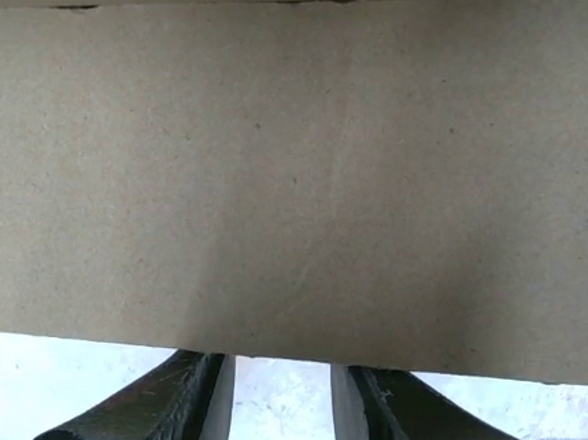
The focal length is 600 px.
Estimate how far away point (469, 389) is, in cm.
26.6
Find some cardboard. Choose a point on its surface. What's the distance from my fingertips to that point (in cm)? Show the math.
Where the fingertips would meet: pixel (282, 324), depth ≈ 14.9 cm
Cardboard: pixel (537, 189), depth ≈ 9.3 cm
Ahead = object depth - fingertip depth = 9.3 - 14.9 = -5.6 cm
Right of the fingertips ≈ 4.2 cm
Down from the fingertips ≈ -2.9 cm
Distance = √(ahead² + right² + down²) = √((-5.6)² + 4.2² + (-2.9)²) = 7.6 cm
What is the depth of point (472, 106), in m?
0.09
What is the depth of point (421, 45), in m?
0.09
